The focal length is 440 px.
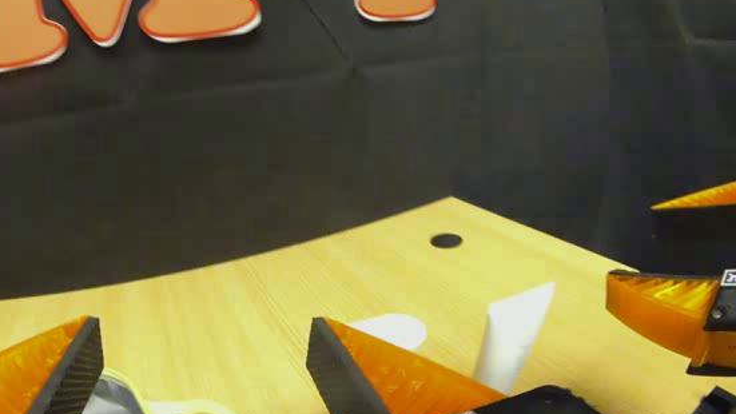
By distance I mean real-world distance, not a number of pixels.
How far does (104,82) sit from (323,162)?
373 millimetres

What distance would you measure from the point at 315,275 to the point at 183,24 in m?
0.475

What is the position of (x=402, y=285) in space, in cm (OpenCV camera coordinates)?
(6.0, 13.6, 66.2)

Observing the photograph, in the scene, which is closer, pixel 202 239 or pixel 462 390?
pixel 462 390

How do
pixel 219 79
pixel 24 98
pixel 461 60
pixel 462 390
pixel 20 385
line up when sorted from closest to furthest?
pixel 20 385 → pixel 462 390 → pixel 24 98 → pixel 219 79 → pixel 461 60

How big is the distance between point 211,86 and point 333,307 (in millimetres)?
398

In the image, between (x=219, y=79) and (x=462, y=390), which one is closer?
(x=462, y=390)

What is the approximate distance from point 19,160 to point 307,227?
48.1 centimetres

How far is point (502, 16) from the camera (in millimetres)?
809

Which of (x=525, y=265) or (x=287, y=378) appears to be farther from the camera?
(x=525, y=265)

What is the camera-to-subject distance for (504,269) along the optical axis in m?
0.689

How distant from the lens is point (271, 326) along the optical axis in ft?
1.860

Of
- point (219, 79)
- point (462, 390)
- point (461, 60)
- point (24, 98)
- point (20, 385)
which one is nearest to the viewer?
point (20, 385)

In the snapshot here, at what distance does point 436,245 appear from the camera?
77.8 centimetres

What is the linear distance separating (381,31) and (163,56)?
357mm

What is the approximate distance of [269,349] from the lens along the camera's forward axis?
52.1 cm

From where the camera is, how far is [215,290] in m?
0.639

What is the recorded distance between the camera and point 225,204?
0.633 m

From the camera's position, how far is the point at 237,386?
1.483 ft

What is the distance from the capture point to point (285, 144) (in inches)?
25.31

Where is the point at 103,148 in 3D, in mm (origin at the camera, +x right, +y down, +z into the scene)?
(-349, -84, 484)

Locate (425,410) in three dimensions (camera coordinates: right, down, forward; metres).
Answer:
(0.020, 0.059, 0.100)

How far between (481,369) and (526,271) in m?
0.357
